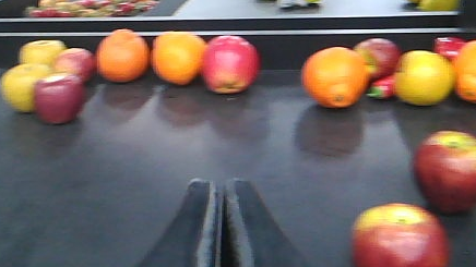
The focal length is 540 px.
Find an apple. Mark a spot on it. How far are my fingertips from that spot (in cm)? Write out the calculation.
Where the fingertips would meet: at (219, 221), depth: about 12.0 cm
Apple: at (400, 239), depth: about 41.7 cm
Ahead = object depth - fingertip depth = 41.7 - 12.0 = 29.7 cm
Right of the fingertips: about 13.9 cm
Down from the fingertips: about 8.7 cm
Straight-line distance = sqrt(ahead^2 + right^2 + down^2) = sqrt(29.7^2 + 13.9^2 + 8.7^2) = 33.9 cm
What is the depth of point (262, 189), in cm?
62.9
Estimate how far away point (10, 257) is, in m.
0.545
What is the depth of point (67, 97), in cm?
81.8
